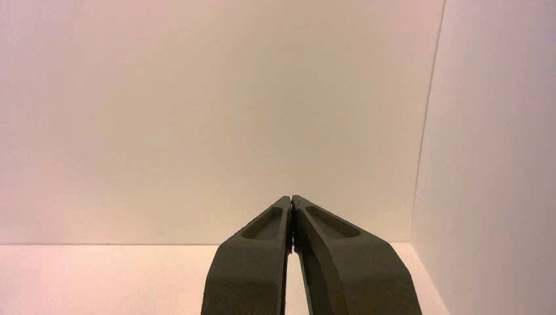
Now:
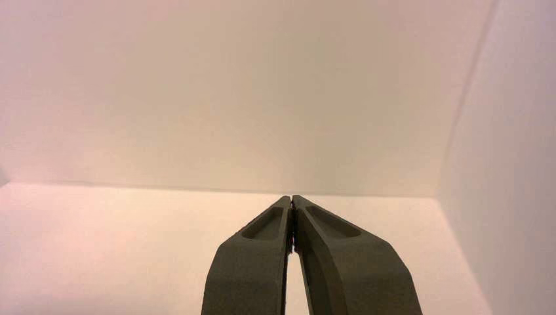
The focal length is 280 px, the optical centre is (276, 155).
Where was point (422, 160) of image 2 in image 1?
[393, 206]
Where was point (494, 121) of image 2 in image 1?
[448, 168]
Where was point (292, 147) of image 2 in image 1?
[271, 200]
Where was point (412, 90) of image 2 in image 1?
[376, 143]
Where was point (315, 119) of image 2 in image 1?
[290, 173]
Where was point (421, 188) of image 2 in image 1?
[396, 234]
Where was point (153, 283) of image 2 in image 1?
out of view
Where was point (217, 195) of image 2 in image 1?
[199, 251]
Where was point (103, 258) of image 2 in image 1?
out of view
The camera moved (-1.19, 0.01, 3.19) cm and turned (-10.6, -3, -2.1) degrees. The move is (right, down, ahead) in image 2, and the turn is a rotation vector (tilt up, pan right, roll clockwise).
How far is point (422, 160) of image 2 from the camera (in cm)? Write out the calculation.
Match in image 1: (393, 206)
Lens distortion: small
Without the rotation = (393, 206) rotated by (10.6, 3, 2.1) degrees = (407, 159)
Disparity in x = 407 - 422 = -15 px
Pixels from centre = 407 - 276 = 131 px
Depth = (focal length × move right - pixels from centre × move ahead) / disparity = (280 × (-1.19) - 131 × 3.19) / (-15) = (-333.2 - 417.89) / (-15) = -751.09 / (-15) = 50.1 cm
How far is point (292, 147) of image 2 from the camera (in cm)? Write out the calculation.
Match in image 1: (271, 200)
Lens distortion: small
Without the rotation = (271, 200) rotated by (10.6, 3, 2.1) degrees = (285, 148)
Disparity in x = 285 - 292 = -7 px, too small to triangulate
Depth ≈ 51.2 cm
